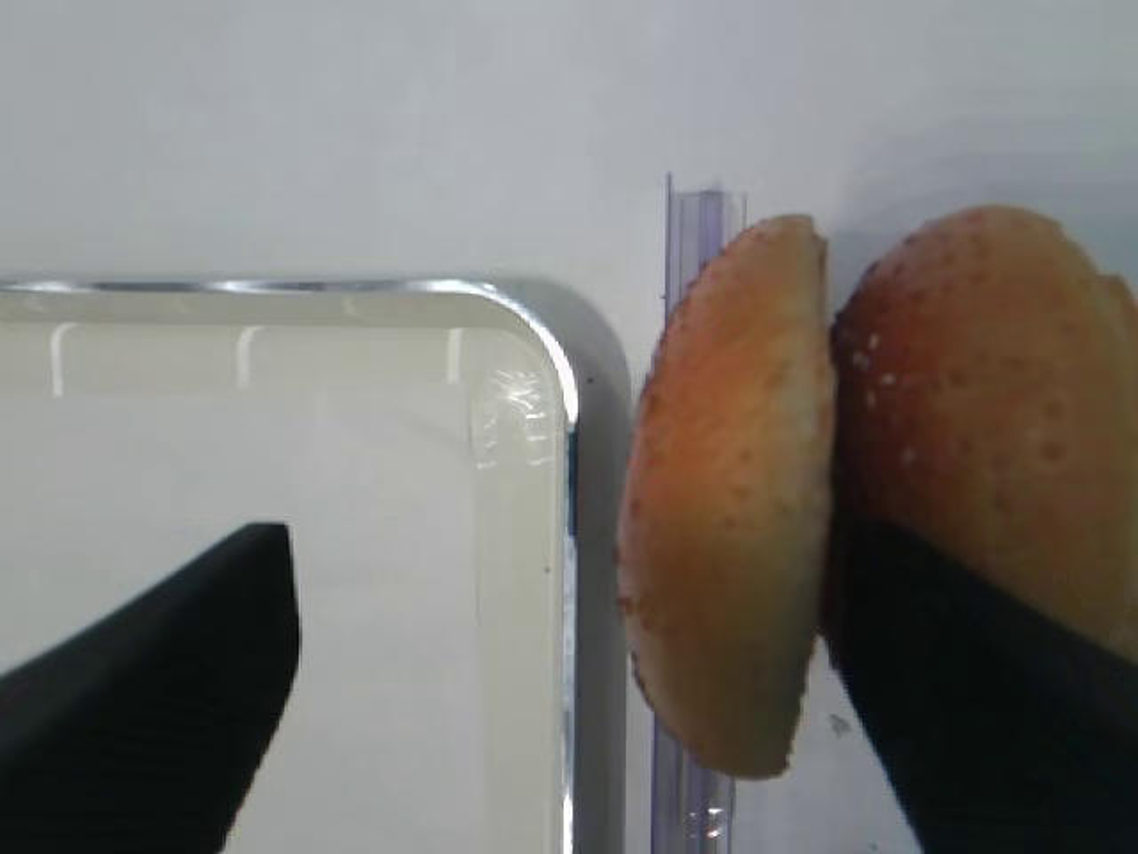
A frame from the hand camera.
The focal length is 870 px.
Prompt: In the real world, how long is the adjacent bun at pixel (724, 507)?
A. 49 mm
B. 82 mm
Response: B

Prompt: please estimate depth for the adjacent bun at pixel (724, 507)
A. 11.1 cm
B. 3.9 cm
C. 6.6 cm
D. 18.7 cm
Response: A

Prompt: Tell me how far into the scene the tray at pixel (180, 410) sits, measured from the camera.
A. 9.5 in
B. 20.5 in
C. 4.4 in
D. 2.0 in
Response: A

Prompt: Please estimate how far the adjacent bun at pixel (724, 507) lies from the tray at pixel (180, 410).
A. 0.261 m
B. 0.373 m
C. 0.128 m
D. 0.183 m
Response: D

